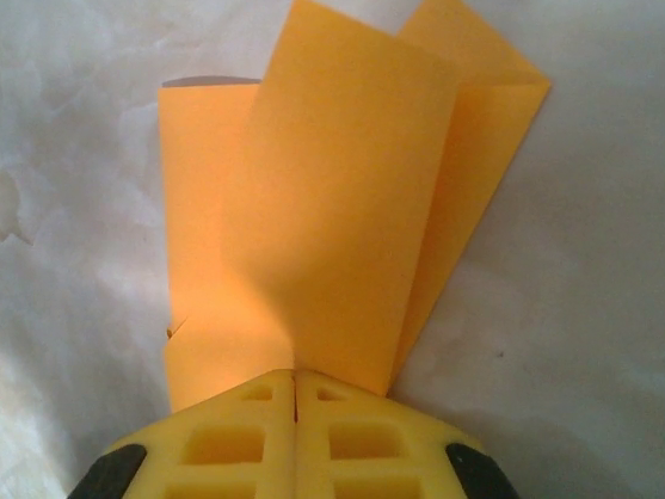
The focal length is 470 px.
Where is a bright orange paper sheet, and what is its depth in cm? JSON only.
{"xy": [330, 188], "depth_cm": 7.4}
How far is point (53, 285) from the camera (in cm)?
15.8
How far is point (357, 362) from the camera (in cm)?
8.1
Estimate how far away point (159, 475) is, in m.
0.057
